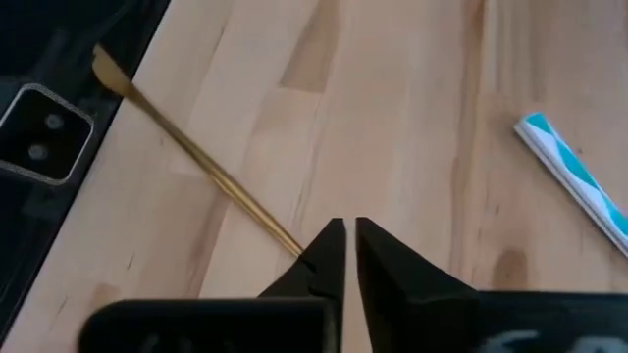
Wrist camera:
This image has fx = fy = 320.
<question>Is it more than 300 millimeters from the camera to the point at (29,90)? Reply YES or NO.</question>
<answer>NO</answer>
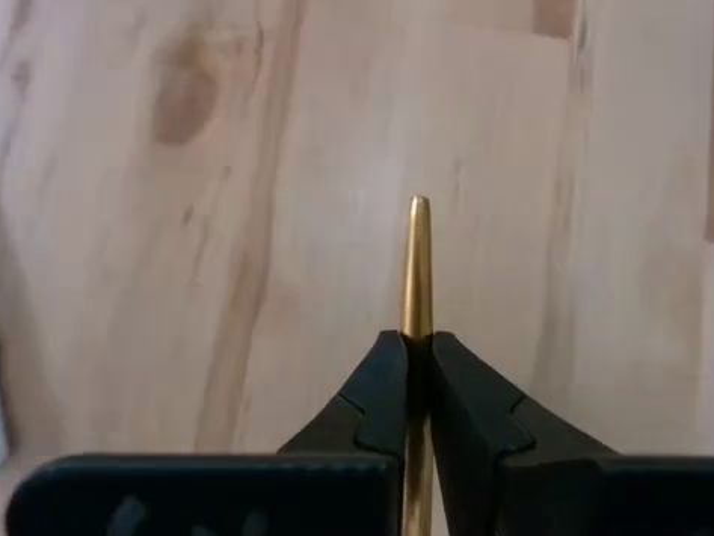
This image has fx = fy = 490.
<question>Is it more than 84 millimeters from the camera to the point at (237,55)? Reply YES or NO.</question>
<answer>YES</answer>
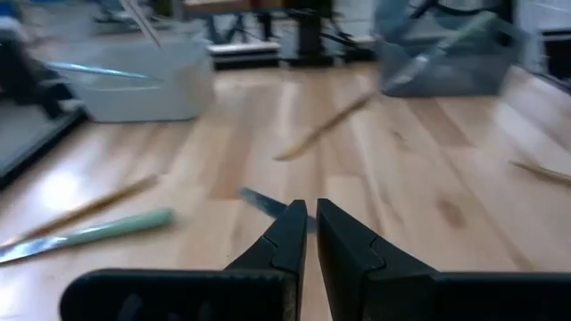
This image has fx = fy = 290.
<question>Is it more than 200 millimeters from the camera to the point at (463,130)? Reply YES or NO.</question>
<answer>YES</answer>
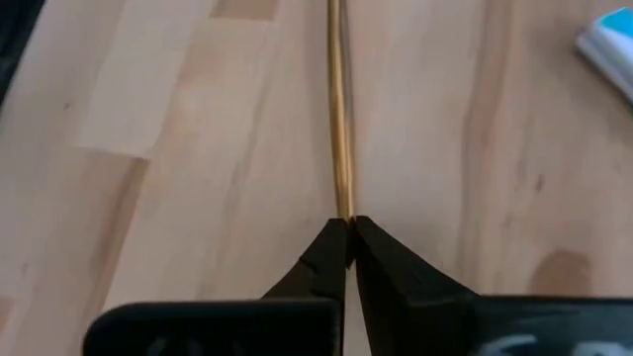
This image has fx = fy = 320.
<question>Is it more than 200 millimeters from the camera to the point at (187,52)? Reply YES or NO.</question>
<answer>NO</answer>
